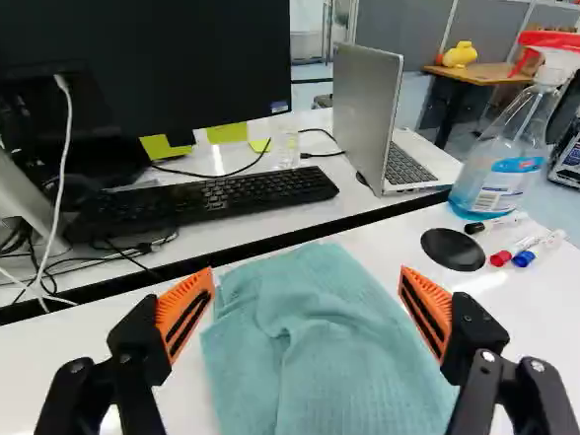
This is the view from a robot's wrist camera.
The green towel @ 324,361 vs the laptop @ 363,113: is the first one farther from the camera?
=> No.
